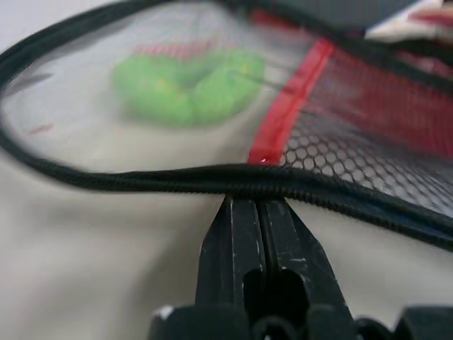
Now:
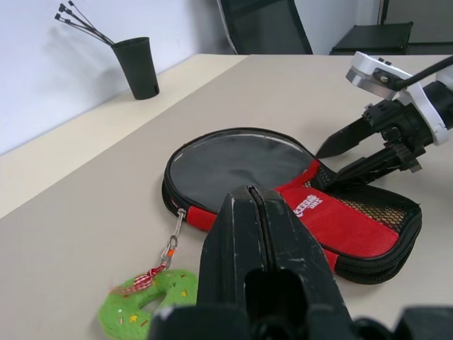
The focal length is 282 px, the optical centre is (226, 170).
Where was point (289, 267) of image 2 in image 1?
on the gripper
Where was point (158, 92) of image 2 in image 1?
out of view
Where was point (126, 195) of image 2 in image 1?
out of view
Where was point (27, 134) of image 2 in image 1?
out of view
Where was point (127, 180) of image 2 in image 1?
out of view
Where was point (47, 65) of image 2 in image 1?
out of view
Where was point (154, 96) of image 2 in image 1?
out of view
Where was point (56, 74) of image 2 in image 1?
out of view
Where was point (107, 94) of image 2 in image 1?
out of view
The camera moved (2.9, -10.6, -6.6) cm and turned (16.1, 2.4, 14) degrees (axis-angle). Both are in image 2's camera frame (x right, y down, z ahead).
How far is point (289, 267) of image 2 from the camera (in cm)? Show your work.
Match in image 1: it moves with the camera, so can't triangulate
Depth ~ 6.2 cm
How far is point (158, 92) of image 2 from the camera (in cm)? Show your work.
Match in image 1: out of view, so can't triangulate
Depth ~ 64.7 cm
